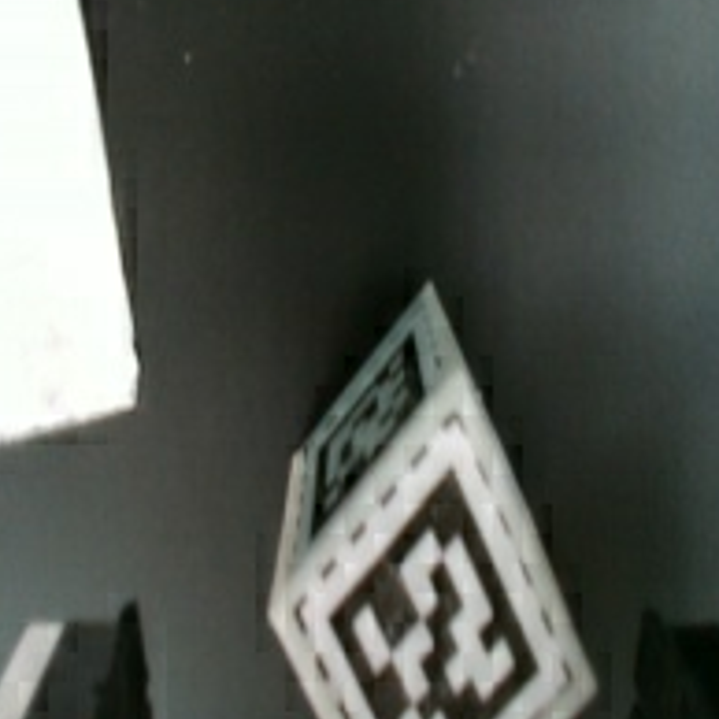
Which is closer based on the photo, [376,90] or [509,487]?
[509,487]

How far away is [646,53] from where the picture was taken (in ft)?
0.314

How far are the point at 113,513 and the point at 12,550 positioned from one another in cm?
1.9

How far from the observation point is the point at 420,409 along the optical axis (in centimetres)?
7.6

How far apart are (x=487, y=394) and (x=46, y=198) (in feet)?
0.254

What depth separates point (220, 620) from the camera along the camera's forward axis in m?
0.110

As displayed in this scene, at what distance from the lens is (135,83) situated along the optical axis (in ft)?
0.312

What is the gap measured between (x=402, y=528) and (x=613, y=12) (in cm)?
5.9

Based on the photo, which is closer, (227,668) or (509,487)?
(509,487)

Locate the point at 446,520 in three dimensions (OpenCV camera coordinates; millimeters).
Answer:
(11, 12, 75)

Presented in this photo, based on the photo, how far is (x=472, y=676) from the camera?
7.8cm

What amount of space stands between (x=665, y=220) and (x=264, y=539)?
76 mm

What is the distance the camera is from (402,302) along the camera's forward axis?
0.333ft

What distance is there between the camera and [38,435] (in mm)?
104

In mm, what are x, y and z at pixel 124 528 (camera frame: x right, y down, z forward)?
(-43, 17, 107)

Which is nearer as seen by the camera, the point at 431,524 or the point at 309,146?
the point at 431,524

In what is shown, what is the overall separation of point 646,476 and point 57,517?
0.107 metres

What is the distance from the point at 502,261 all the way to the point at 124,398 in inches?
2.65

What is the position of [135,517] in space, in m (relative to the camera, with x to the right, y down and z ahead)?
(-0.041, 0.016, 0.107)

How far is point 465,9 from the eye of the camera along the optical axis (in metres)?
0.094

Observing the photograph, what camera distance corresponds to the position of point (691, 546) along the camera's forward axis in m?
0.109
